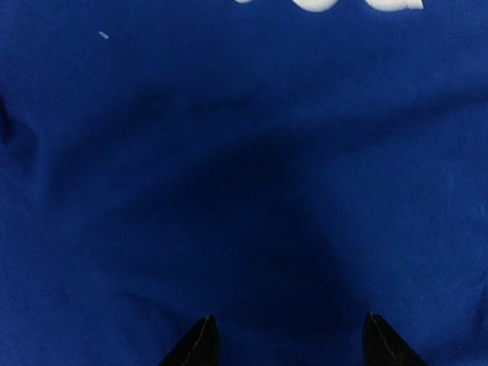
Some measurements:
is it lined up with the blue t-shirt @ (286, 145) within 0.028 m or not
Return a boolean. false
How far ahead, along the approach direction, is the blue t-shirt from the gripper fingers, in m? Round it. Number only. 0.04
